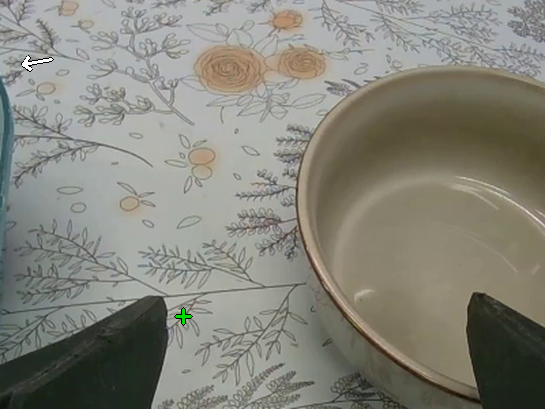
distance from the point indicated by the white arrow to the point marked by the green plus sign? 0.17 metres.
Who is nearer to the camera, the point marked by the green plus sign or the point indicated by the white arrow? The point marked by the green plus sign.
